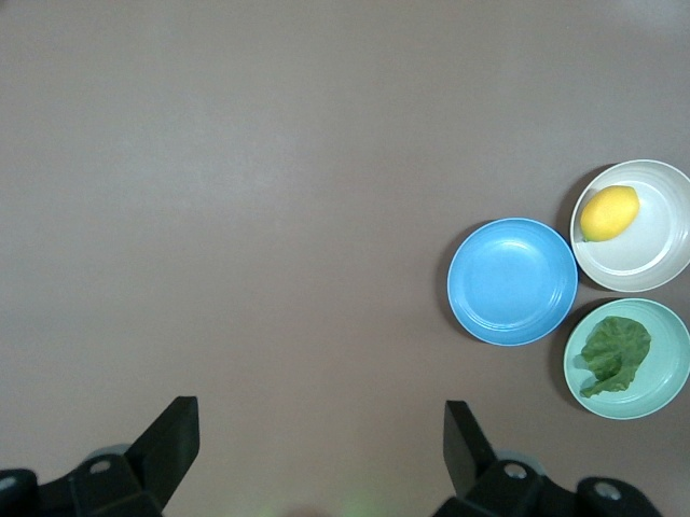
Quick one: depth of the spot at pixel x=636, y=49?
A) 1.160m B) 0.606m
B
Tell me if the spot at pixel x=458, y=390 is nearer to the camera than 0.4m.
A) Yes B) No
B
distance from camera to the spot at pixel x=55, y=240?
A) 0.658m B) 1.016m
A
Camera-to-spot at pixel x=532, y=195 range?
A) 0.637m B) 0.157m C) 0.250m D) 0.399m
A
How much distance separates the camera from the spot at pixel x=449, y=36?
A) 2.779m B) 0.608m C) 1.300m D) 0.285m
B
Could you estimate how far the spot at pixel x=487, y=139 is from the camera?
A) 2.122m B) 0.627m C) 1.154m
B
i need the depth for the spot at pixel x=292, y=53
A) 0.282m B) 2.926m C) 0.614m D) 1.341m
C
